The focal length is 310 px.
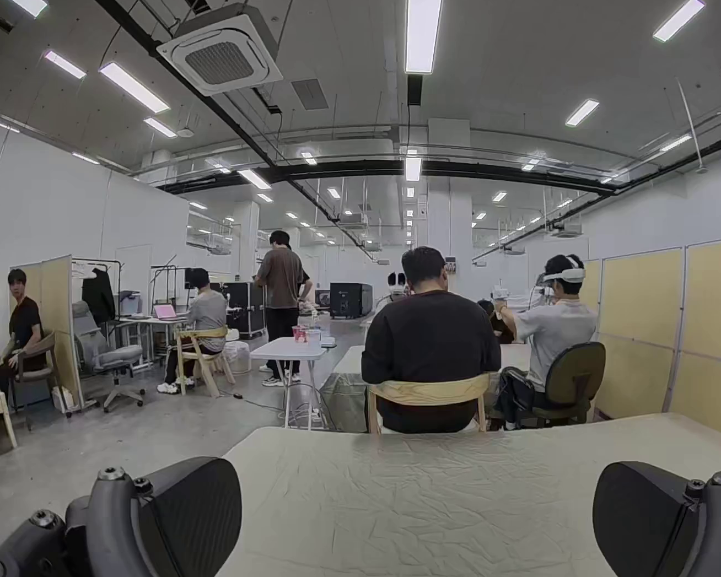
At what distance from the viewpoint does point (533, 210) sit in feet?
22.393

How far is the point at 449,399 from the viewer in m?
1.133

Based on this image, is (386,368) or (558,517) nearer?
(558,517)

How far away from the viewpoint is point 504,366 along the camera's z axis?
201.1 cm

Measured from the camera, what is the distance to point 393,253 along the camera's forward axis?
761.2 centimetres

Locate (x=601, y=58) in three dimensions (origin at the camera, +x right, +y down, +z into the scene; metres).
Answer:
(3.465, -3.752, 2.992)

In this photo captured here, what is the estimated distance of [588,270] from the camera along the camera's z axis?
242.6cm

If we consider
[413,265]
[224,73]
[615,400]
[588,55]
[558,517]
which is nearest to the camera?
[558,517]

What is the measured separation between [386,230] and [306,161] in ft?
8.264

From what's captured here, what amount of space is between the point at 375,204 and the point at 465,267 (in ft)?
8.795

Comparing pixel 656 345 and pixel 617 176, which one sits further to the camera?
pixel 617 176

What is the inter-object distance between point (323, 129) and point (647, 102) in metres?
6.885

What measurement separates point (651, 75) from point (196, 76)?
651.4cm

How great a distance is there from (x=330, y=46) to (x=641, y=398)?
19.653 ft

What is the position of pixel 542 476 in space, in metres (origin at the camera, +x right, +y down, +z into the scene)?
(0.540, 0.589, 0.736)

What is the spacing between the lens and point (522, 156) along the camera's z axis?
235.66 inches

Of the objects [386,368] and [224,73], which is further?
[224,73]

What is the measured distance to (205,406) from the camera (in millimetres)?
2661

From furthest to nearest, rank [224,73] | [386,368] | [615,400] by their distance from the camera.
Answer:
[224,73] > [615,400] > [386,368]

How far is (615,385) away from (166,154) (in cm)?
944.3

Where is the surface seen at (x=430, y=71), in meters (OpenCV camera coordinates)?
(0.625, -2.315, 2.766)

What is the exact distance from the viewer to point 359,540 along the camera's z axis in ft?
1.889

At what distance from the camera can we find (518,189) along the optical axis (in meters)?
6.717
